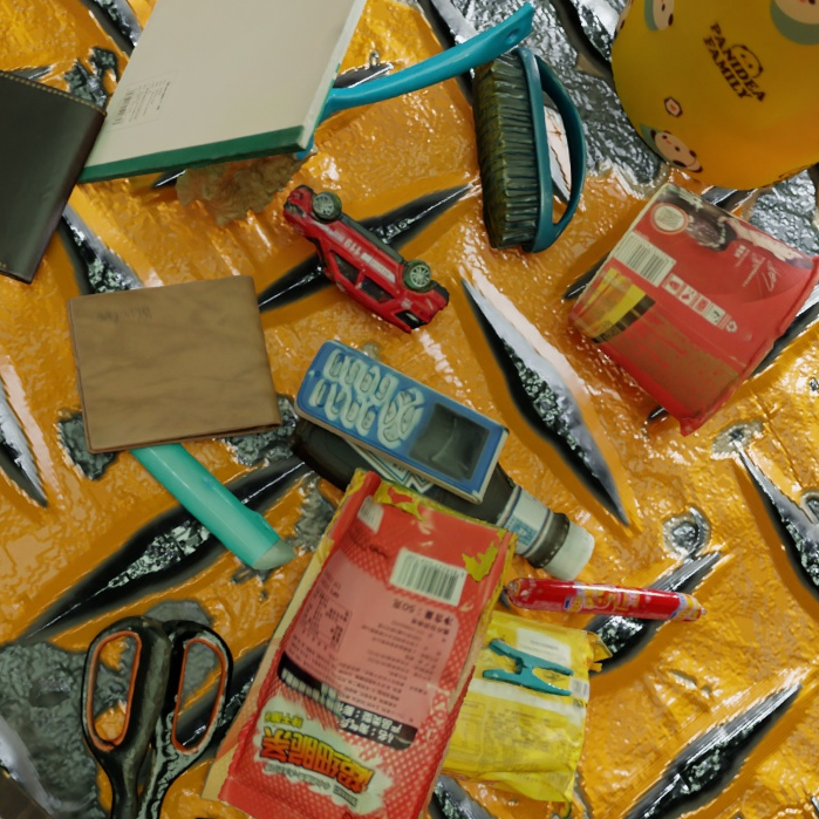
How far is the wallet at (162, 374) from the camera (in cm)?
64.6
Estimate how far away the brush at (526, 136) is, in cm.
71.8
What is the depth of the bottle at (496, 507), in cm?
66.2
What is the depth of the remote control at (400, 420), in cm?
62.6
